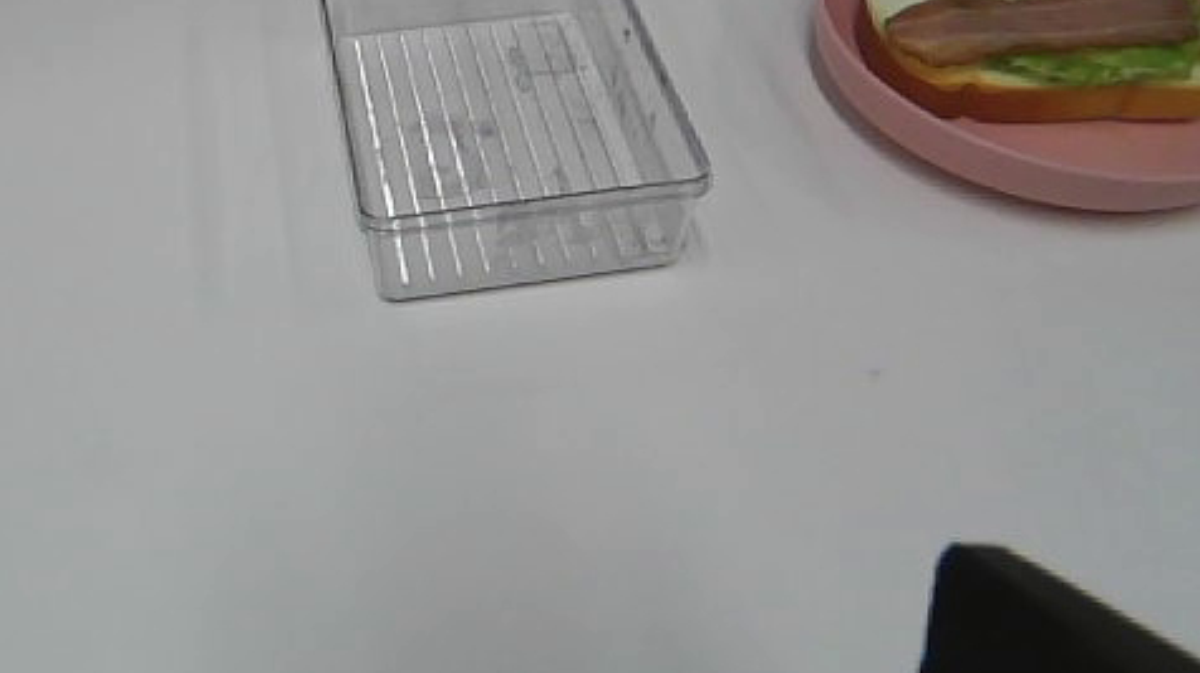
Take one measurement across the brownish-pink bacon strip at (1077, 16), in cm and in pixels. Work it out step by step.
Physical size: about 13.0 cm
Edges: (889, 35), (1187, 6)
Apparent size = sqrt((1187 - 889)^2 + (35 - 6)^2) = 299 px
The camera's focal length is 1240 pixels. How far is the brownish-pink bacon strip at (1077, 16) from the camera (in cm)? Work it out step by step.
Depth = focal length * physical size / apparent size = 1240 * 13.0 / 299 = 53.9 cm
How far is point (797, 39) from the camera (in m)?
0.59
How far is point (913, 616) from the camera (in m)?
0.40
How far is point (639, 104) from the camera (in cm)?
53.0
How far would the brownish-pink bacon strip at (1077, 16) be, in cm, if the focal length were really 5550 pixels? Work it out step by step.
Depth = focal length * physical size / apparent size = 5550 * 13.0 / 299 = 241.3 cm
